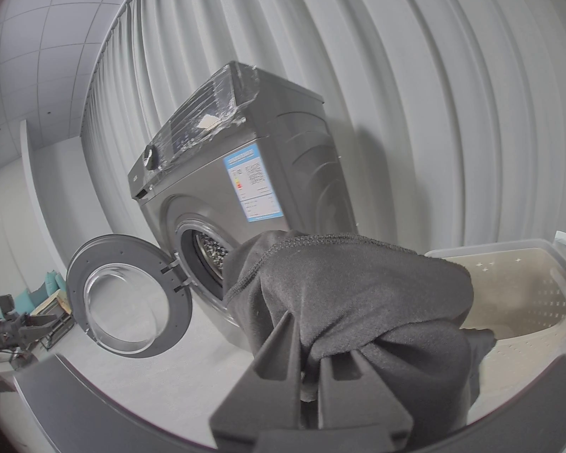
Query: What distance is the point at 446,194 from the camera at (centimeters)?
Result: 54.4 cm
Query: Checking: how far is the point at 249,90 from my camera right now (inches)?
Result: 8.5 in
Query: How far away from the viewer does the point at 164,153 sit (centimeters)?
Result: 33.6 cm
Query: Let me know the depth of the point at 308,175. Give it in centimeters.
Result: 33.3 cm
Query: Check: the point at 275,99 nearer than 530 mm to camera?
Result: yes
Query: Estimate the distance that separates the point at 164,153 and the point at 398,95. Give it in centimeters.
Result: 78.7 cm
